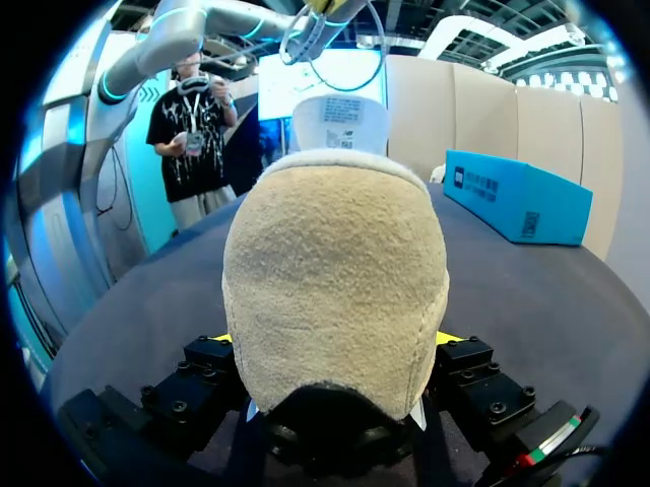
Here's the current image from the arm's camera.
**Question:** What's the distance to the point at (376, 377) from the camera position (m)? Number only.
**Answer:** 0.050

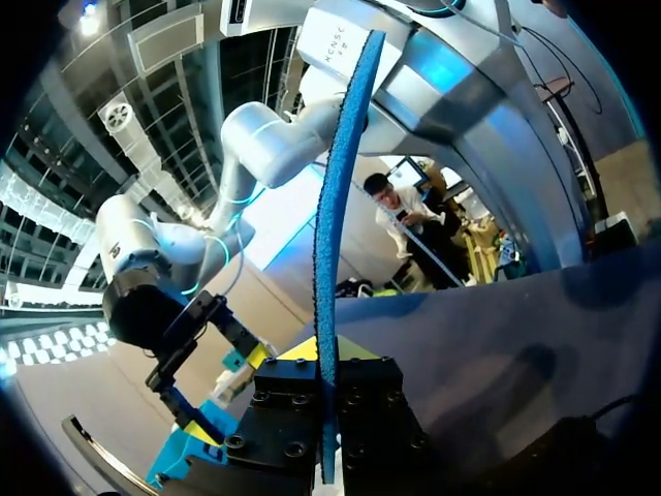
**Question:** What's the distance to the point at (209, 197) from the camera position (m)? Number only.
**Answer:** 5.906

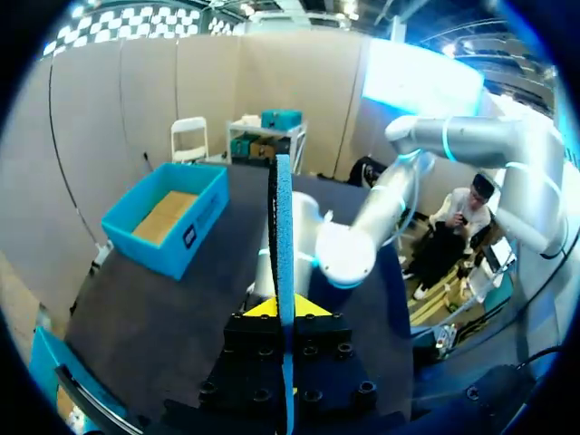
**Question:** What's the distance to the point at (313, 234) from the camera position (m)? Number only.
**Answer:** 0.330

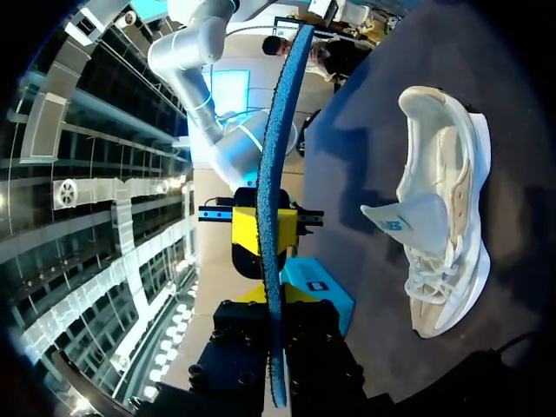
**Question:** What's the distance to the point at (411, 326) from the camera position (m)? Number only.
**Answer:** 0.196

